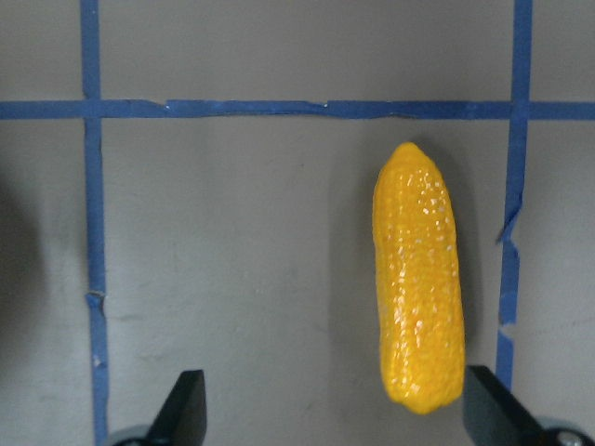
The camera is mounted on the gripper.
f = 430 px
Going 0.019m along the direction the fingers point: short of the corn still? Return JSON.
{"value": true}
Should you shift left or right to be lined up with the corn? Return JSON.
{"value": "right"}
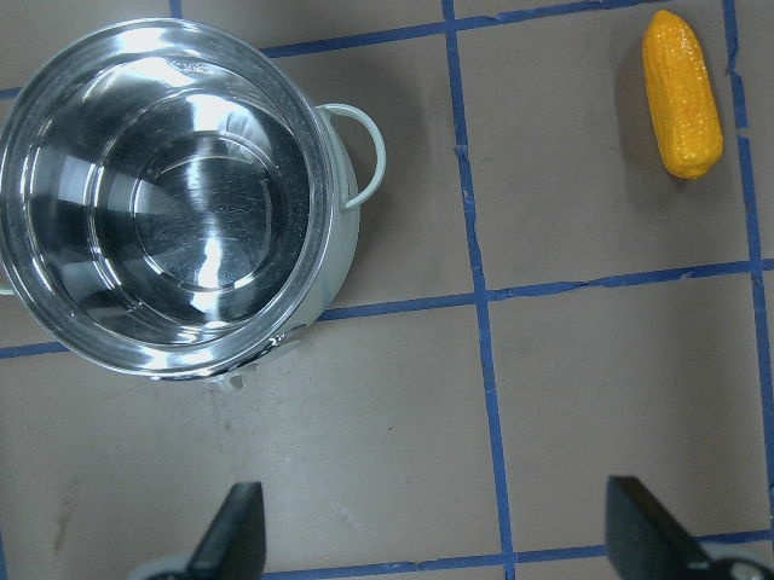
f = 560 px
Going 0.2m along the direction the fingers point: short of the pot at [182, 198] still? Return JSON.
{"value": true}
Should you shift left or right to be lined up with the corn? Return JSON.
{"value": "right"}
